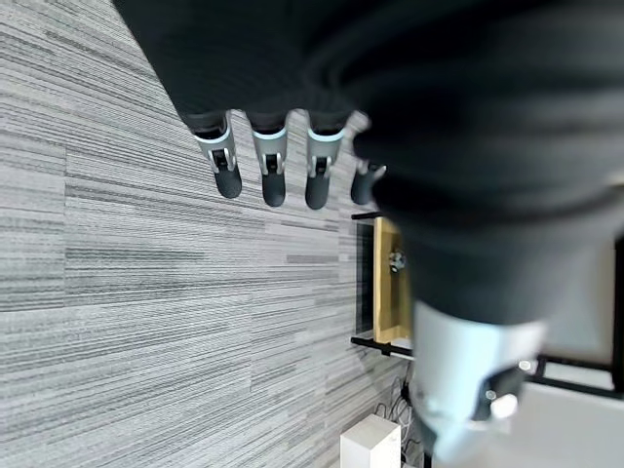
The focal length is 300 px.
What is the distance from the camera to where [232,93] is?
0.08 meters

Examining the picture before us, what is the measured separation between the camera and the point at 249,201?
2.802ft

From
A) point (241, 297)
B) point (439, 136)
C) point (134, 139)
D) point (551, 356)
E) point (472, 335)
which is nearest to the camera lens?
point (439, 136)

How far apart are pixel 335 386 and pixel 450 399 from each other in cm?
115.1

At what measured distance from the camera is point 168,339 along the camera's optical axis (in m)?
0.69

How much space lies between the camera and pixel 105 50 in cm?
57.6

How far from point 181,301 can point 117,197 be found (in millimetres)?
261

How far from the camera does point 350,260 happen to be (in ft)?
4.08

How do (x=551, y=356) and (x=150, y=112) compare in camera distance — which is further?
(x=551, y=356)

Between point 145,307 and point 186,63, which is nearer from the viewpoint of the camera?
point 186,63

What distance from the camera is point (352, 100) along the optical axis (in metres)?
0.07

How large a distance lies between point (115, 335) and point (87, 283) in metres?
0.12

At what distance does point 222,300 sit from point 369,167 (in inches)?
28.98

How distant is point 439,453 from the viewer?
0.14m

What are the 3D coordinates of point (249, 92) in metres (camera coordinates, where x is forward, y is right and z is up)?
(0.078, -0.018, 0.041)

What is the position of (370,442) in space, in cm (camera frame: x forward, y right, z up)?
(115.5, 19.1, -71.8)

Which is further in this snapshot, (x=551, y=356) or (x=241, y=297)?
(x=551, y=356)

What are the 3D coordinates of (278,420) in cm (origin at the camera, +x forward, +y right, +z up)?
(94.0, -12.9, -51.9)

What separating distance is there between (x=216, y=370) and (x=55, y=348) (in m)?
0.35

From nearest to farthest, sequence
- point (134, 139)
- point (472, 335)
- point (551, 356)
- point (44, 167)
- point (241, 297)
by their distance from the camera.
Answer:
point (472, 335) < point (44, 167) < point (134, 139) < point (241, 297) < point (551, 356)

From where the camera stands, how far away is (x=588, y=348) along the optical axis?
3.153ft

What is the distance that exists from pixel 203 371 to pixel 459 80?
0.84 m

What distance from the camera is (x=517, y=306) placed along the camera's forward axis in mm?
73
